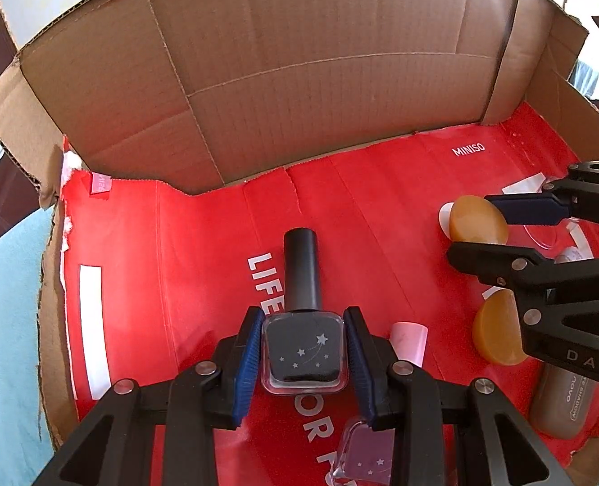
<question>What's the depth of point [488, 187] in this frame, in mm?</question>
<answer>158 mm.</answer>
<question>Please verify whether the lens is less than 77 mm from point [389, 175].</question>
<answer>No.</answer>
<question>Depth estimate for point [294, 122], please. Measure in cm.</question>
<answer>14.5 cm.</answer>
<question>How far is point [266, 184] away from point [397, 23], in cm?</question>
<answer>12.1 cm.</answer>
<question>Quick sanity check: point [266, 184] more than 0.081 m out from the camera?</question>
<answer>Yes.</answer>
